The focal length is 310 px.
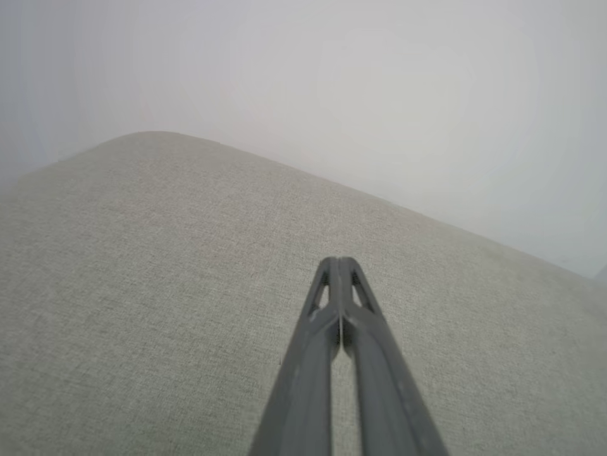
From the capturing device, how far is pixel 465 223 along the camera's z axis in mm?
689

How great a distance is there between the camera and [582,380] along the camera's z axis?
266mm

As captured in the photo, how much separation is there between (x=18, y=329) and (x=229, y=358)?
12.9 cm

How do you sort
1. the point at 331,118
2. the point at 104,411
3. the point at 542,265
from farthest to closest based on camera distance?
the point at 331,118
the point at 542,265
the point at 104,411

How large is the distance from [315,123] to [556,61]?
461 millimetres

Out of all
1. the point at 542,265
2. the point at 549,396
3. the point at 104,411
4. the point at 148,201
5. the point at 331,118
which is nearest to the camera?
the point at 104,411

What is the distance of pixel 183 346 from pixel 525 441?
0.846 ft

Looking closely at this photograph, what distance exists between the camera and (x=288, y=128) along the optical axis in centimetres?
64.3

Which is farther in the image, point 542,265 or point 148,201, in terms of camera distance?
point 542,265

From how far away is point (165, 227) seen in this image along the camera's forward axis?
0.308 m

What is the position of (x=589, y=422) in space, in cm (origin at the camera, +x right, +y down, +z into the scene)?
(24.3, 16.8, 23.5)

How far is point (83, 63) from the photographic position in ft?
2.110

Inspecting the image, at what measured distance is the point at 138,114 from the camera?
68.2cm

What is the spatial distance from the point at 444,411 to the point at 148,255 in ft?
0.862

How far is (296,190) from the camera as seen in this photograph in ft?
1.444

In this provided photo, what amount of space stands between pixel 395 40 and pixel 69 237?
1.815ft

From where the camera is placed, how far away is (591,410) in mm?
244

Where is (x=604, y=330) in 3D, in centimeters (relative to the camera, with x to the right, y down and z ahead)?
(37.5, 13.0, 34.4)

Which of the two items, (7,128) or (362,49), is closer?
(362,49)

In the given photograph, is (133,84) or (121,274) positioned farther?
(133,84)

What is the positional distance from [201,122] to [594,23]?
2.472 ft

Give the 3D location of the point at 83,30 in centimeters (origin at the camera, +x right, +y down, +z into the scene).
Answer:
(-41.6, -37.5, 60.8)

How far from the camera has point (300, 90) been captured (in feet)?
1.973
